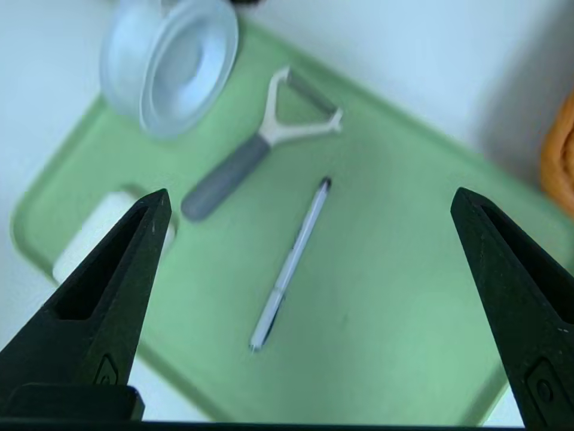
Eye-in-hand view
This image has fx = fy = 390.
the pen at (x=292, y=264) z distance from camera - 293 millimetres
point (x=311, y=406) depth (from camera) - 277 millimetres
lens-to-point (x=77, y=218) distance - 314 millimetres
